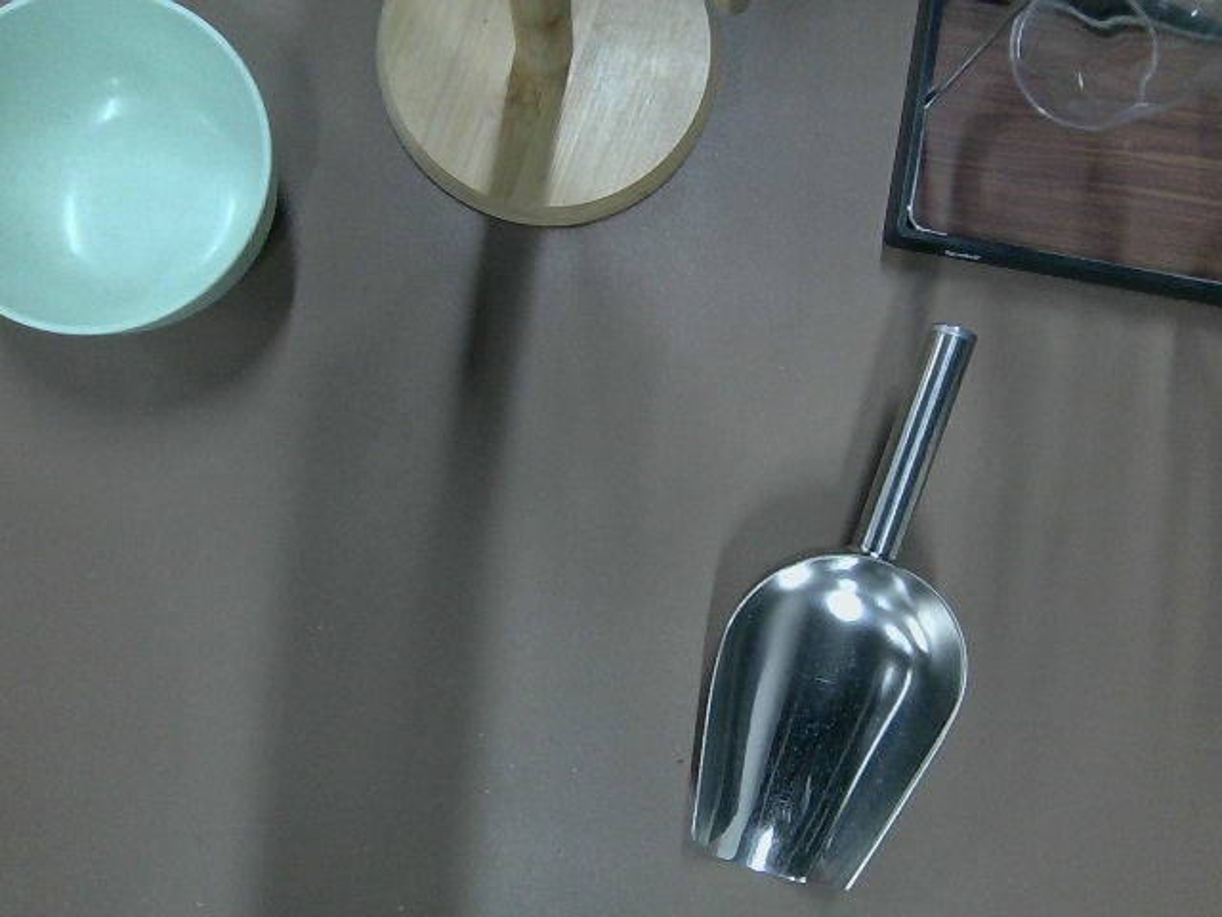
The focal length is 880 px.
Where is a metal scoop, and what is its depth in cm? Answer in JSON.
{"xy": [842, 658], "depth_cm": 35.4}
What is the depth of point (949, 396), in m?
0.34
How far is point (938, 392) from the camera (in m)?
0.34
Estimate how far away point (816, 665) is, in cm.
35.5
